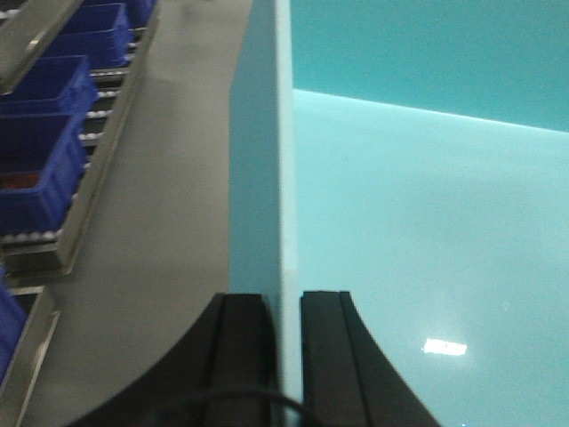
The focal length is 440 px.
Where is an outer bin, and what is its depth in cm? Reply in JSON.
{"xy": [58, 75], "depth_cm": 153.8}
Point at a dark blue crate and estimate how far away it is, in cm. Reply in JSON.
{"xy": [40, 144], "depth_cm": 143.4}
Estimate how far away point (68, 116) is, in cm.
135.3
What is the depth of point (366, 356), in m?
0.09
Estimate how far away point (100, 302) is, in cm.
134.6
